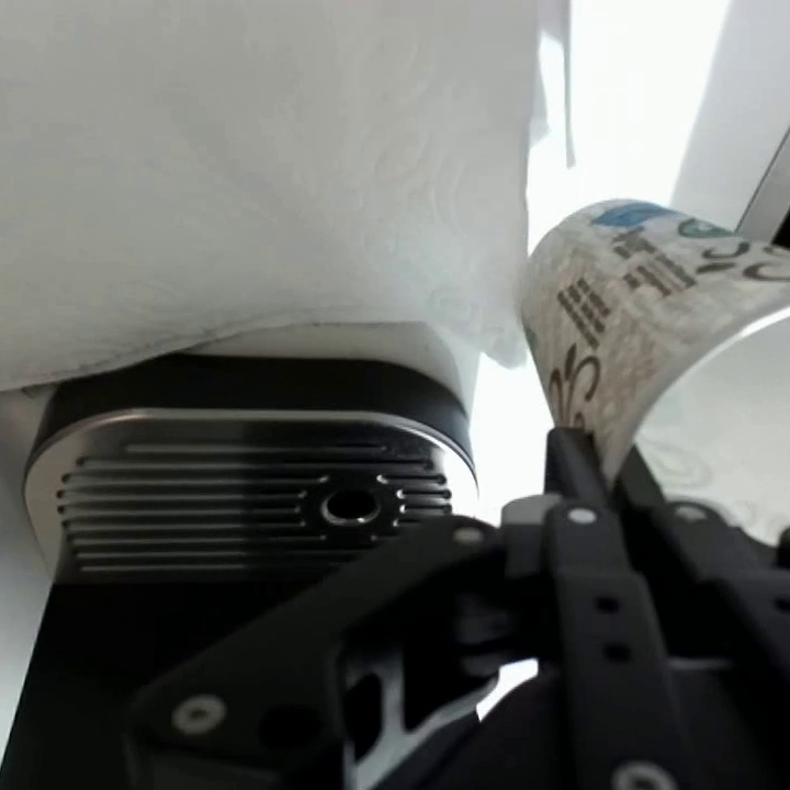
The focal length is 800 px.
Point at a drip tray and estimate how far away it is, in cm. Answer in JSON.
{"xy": [232, 467], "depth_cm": 34.2}
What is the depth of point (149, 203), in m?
0.293
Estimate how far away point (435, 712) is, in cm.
11.6
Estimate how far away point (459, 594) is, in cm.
11.3
